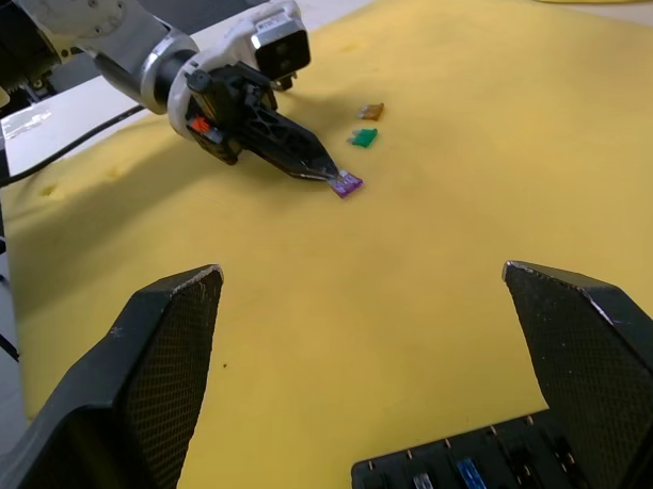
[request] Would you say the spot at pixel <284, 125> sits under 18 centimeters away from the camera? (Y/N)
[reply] N.
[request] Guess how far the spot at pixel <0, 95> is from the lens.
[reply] Around 27.6 centimeters.
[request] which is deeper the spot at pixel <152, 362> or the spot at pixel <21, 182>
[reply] The spot at pixel <21, 182>.
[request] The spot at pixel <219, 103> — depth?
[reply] Around 27.4 centimeters.
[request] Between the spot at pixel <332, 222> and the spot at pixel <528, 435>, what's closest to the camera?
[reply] The spot at pixel <528, 435>.
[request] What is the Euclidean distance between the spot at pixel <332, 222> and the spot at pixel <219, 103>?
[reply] Around 10.9 centimeters.
